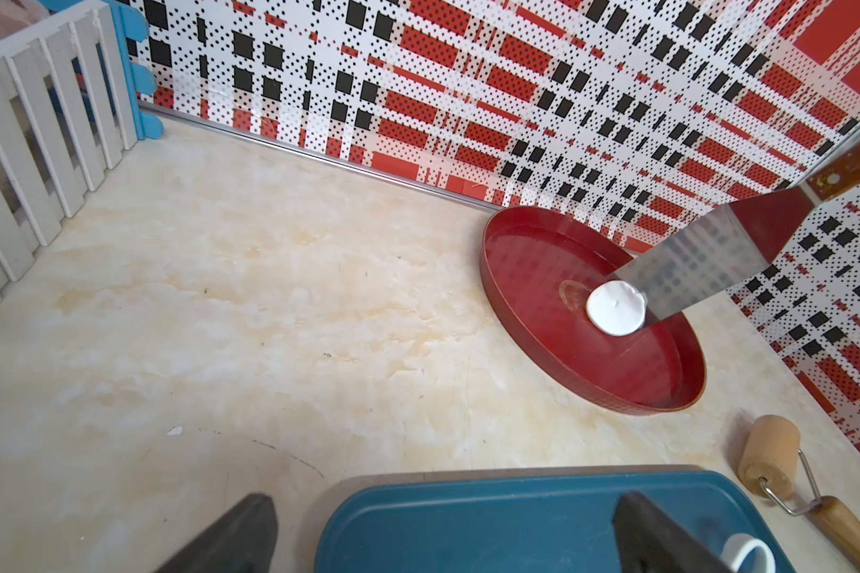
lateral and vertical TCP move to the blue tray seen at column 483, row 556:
2.6 cm to the right, 13.3 cm down
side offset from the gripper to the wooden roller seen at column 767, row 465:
30.9 cm to the right
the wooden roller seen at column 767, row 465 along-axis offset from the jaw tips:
17.8 cm
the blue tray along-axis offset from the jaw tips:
6.8 cm
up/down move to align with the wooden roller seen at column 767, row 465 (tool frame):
18.6 cm down
